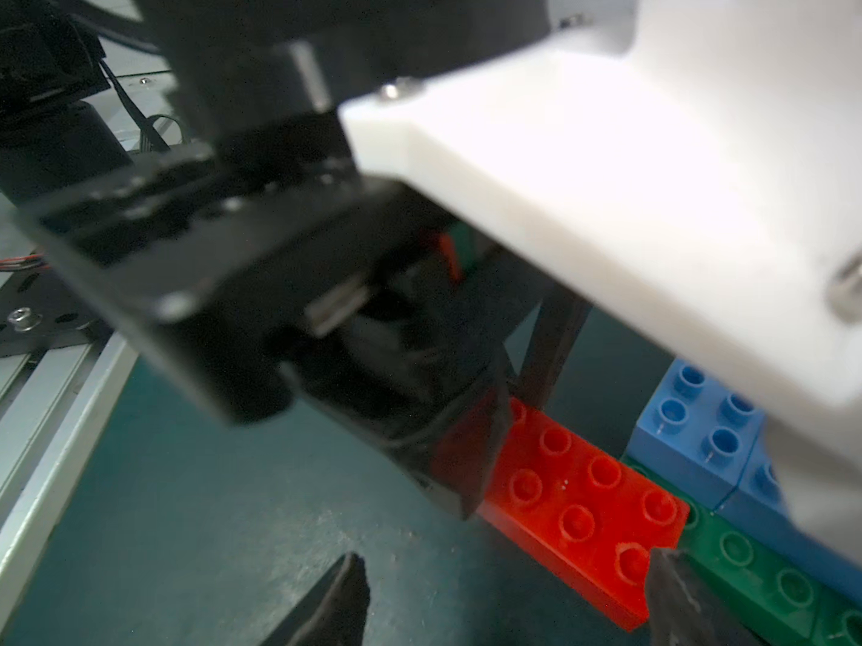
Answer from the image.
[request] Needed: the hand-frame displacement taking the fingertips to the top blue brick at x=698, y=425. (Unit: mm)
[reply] Right: 67 mm, up: 3 mm and forward: 53 mm.
